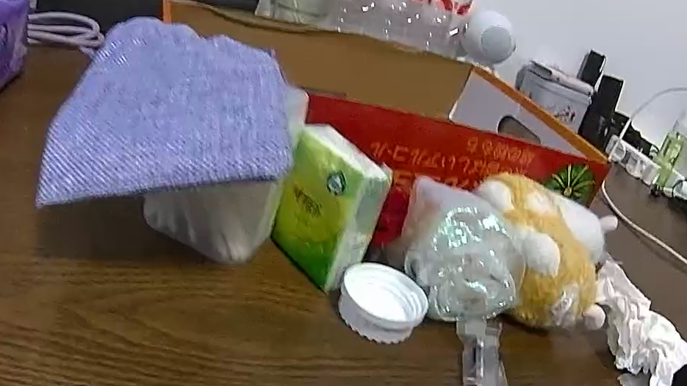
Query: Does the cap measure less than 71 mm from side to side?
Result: yes
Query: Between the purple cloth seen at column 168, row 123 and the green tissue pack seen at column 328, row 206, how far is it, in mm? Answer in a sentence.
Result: That's roughly 81 mm.
